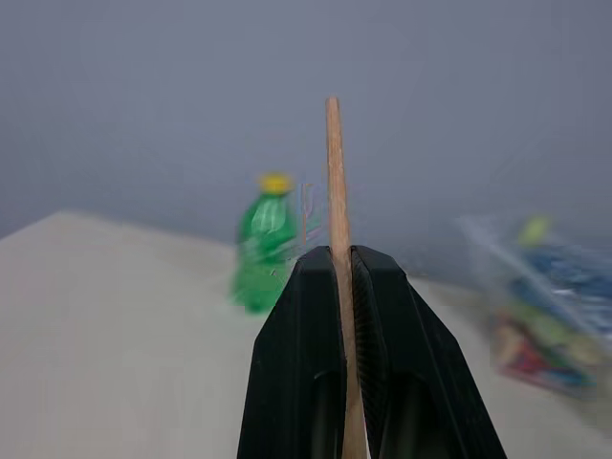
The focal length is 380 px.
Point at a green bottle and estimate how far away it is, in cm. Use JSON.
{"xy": [269, 229], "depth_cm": 40.2}
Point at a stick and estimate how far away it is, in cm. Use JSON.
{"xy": [338, 209], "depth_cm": 10.7}
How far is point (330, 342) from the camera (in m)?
0.062
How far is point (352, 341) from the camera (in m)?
0.083
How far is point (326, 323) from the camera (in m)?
0.065
